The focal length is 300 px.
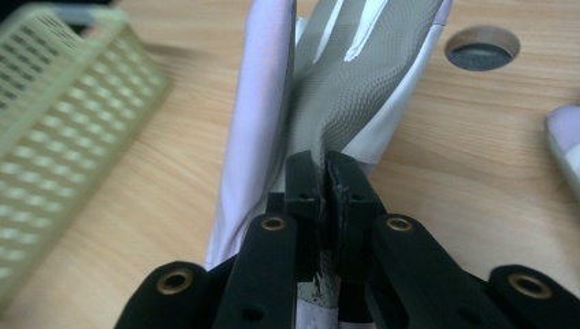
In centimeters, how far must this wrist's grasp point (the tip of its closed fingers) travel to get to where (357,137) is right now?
2.6

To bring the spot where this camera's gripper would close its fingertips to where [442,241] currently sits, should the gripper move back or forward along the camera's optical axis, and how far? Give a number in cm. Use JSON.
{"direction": "forward", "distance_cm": 6.0}

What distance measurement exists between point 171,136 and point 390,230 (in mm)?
266

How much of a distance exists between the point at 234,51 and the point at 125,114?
131mm

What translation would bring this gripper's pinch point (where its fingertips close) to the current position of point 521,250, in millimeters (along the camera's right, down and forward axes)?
(117, 40, 47)

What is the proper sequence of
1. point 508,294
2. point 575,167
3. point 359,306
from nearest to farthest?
point 508,294 → point 359,306 → point 575,167

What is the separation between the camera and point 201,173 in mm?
256

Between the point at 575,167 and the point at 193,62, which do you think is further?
the point at 193,62

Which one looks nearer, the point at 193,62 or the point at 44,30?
the point at 193,62

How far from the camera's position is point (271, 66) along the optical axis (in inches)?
3.87

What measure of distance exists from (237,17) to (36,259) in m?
0.322

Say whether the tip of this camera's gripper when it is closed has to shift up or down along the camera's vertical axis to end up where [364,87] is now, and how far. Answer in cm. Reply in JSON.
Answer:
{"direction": "up", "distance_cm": 3.4}

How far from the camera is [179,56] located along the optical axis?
35.3 cm

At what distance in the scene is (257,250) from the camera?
61 millimetres

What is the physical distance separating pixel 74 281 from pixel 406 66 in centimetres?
28.6

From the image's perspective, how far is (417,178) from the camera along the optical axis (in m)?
0.196

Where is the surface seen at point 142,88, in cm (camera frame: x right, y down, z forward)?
(-14.7, -7.6, 29.8)

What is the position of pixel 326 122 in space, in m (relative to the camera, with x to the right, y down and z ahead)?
(0.014, -0.015, 0.110)

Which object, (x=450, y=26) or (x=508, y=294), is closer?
(x=508, y=294)

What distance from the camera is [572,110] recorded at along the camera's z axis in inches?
6.42

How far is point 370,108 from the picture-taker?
109 mm

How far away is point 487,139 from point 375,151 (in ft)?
0.397

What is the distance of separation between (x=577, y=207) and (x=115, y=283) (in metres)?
0.306

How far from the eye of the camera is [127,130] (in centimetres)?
29.8

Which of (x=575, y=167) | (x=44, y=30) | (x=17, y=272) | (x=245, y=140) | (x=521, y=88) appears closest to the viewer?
(x=245, y=140)

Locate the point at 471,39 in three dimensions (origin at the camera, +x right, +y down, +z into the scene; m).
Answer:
(0.151, -0.103, 0.244)

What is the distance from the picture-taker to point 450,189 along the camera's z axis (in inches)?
7.32
